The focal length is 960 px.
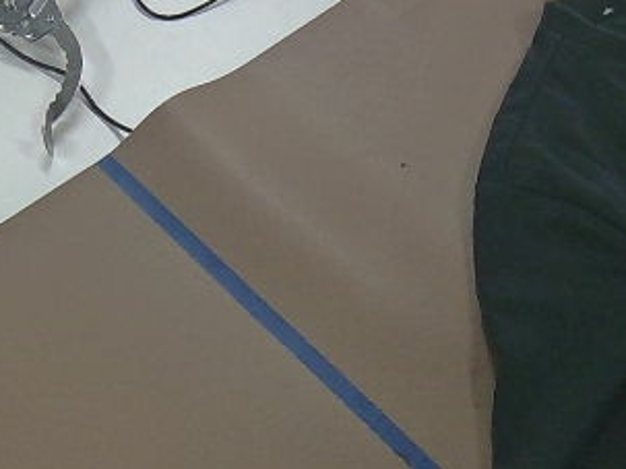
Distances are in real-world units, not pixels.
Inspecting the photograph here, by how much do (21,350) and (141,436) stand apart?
7.8cm

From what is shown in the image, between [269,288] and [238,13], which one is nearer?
[269,288]

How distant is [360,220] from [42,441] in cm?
20.2

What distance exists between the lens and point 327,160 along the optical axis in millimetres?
542

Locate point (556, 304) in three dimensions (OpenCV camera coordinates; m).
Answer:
(0.119, 0.035, 0.491)

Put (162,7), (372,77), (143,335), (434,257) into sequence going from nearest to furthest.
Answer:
(143,335)
(434,257)
(372,77)
(162,7)

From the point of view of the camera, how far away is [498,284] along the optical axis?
1.633 ft

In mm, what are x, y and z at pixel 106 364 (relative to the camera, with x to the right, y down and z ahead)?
(-101, 63, 460)

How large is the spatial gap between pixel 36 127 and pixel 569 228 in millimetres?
378

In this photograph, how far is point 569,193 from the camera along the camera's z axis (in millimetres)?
525

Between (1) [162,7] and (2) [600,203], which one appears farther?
(1) [162,7]

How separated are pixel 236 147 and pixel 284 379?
0.478 ft

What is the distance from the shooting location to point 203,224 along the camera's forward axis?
511mm

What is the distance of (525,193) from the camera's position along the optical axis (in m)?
0.527

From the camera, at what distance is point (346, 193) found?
1.738 ft

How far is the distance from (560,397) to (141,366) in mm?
197

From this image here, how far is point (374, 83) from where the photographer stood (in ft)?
1.895

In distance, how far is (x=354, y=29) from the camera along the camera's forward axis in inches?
23.70

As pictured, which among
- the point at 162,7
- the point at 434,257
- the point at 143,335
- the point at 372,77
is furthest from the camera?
the point at 162,7

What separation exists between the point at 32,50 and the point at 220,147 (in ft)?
0.868

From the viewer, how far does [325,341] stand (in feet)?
1.555

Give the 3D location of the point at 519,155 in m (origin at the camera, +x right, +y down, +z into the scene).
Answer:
(0.109, -0.041, 0.540)

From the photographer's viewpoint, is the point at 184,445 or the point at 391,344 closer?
the point at 184,445
